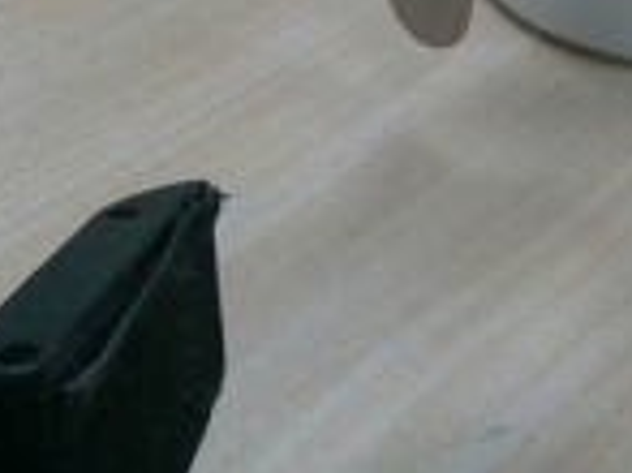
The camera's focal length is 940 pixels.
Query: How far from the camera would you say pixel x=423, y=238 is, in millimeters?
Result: 165mm
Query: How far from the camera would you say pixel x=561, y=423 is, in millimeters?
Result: 145mm
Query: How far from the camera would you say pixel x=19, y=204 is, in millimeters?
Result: 171mm
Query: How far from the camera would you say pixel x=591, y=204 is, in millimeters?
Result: 168mm
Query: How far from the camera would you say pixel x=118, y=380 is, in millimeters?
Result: 77mm
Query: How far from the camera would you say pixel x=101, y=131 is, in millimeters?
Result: 181mm
